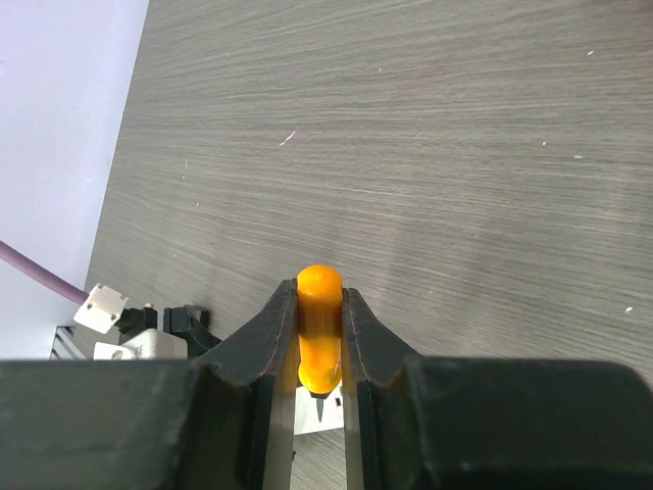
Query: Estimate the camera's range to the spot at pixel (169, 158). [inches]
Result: Roughly 21.5 in
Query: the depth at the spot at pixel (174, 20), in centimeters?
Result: Roughly 59.0 cm
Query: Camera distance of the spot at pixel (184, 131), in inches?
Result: Roughly 20.9 in
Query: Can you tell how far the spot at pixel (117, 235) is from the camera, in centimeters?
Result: Roughly 62.0 cm
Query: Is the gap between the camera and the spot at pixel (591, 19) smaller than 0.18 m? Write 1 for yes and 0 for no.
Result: 0
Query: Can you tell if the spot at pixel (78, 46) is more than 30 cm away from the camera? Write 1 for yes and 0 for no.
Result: 1
